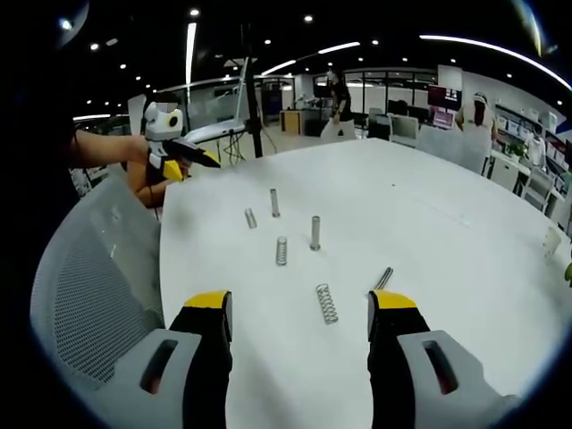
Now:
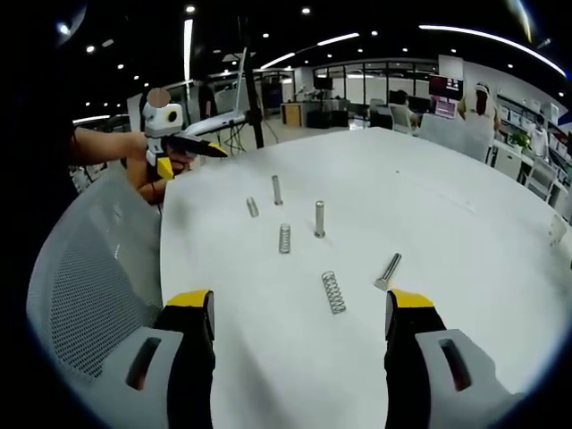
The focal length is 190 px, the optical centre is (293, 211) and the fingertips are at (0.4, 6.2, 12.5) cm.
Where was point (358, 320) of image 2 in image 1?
[350, 331]
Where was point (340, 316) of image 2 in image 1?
[332, 327]
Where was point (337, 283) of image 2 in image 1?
[330, 295]
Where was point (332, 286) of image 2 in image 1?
[326, 298]
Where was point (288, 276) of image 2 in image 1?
[284, 287]
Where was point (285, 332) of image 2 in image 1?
[281, 340]
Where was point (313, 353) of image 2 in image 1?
[307, 360]
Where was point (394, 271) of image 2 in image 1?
[386, 284]
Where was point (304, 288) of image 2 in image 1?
[299, 299]
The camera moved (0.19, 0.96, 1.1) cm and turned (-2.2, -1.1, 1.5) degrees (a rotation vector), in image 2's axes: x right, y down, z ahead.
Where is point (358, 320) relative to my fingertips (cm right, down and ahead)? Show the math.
In image 1: (350, 331)
Lens distortion: too large to triangulate
Depth ~ 16.8 cm
Right of the camera ~ 6.9 cm
Down from the camera ~ 11.5 cm
Offset = (right, down, depth) - fingertips = (6.9, 11.5, 16.8) - (0.4, 6.2, 12.5) = (6.5, 5.3, 4.3) cm
Is that point where the fingertips would close? no
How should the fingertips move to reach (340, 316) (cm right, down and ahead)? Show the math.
In image 1: (332, 327)
Lens distortion: too large to triangulate
Depth ~ 17.5 cm
Right of the camera ~ 4.9 cm
Down from the camera ~ 11.1 cm
Offset = (right, down, depth) - fingertips = (4.9, 11.1, 17.5) - (0.4, 6.2, 12.5) = (4.5, 4.9, 5.0) cm
Is that point where the fingertips would close? no
